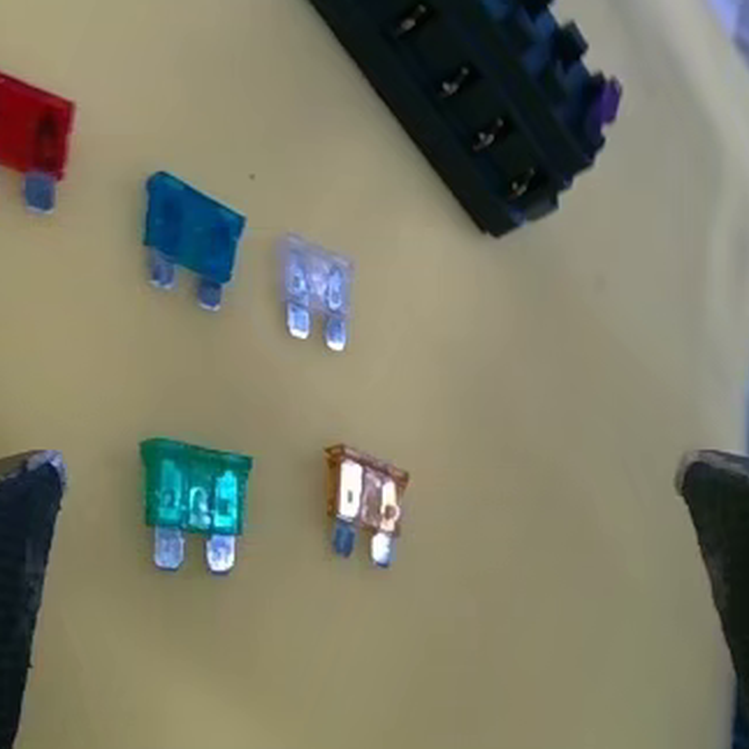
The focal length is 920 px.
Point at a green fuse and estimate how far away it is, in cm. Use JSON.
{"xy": [195, 483], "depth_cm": 13.3}
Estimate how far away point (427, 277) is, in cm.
20.0
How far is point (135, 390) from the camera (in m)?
0.136
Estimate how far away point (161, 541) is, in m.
0.128
